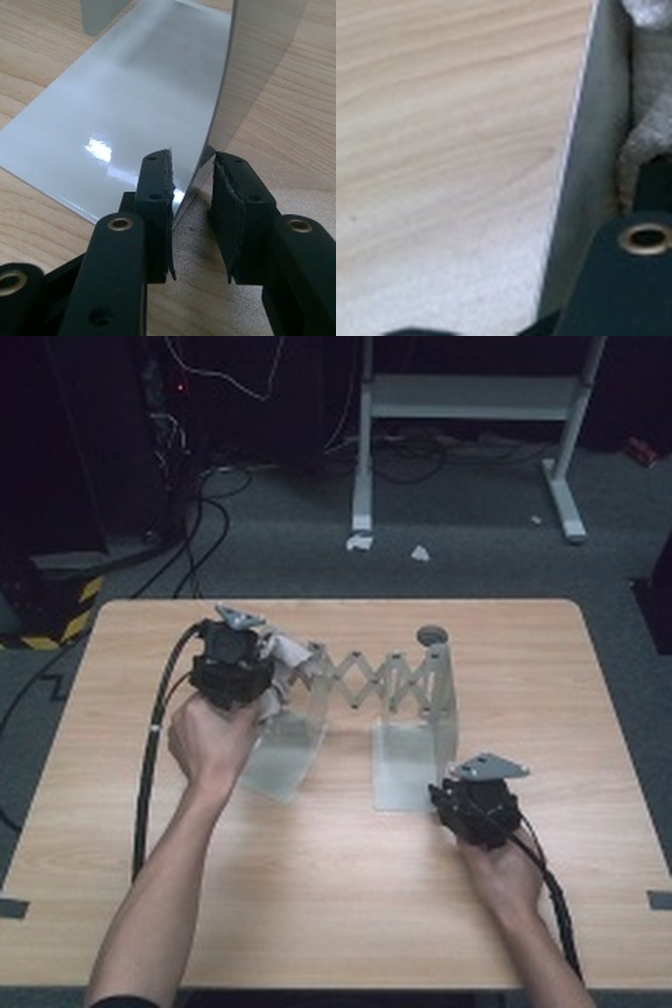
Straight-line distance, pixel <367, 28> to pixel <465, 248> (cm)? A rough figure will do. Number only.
12
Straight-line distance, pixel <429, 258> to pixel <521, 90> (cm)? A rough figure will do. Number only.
7
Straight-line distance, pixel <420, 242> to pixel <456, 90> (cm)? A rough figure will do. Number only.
6
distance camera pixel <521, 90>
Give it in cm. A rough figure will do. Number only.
30
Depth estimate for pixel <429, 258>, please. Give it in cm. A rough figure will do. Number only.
28
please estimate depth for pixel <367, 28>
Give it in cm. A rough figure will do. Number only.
33
